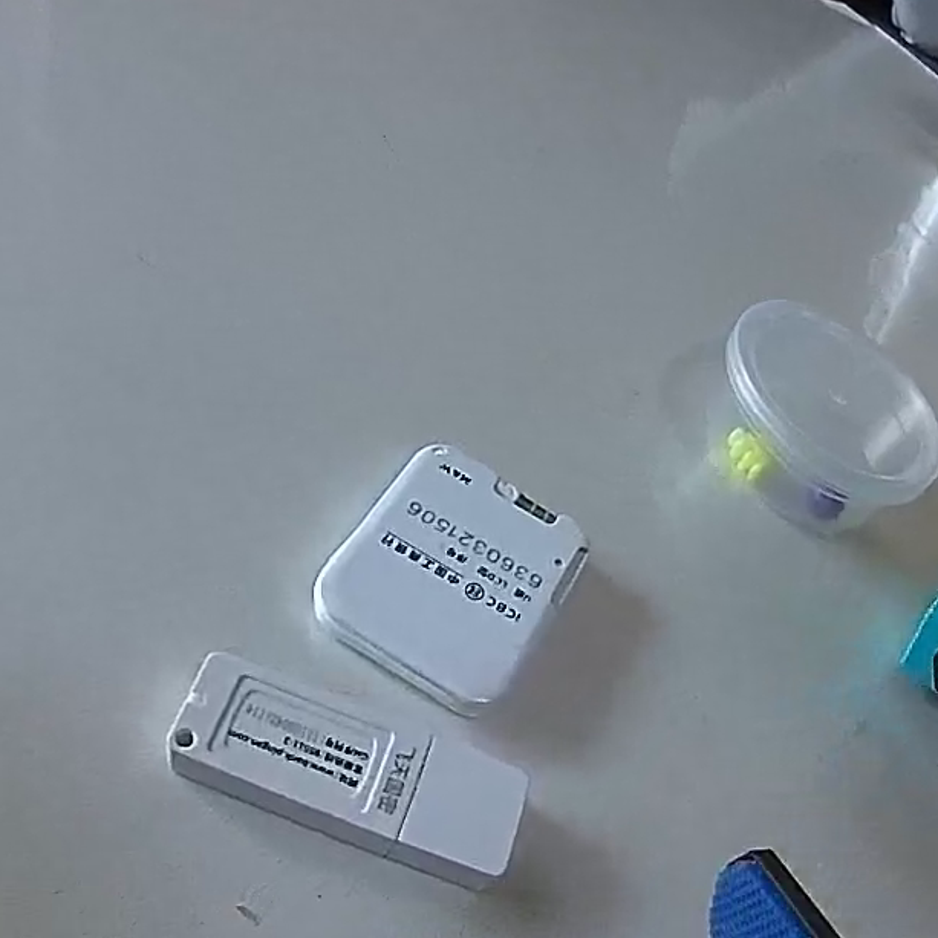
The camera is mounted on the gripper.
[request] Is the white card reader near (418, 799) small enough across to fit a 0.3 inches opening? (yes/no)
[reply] No.
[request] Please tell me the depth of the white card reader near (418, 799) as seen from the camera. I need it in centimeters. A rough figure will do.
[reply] 15 centimeters, roughly.
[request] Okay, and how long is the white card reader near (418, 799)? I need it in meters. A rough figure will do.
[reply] It measures roughly 0.06 meters.
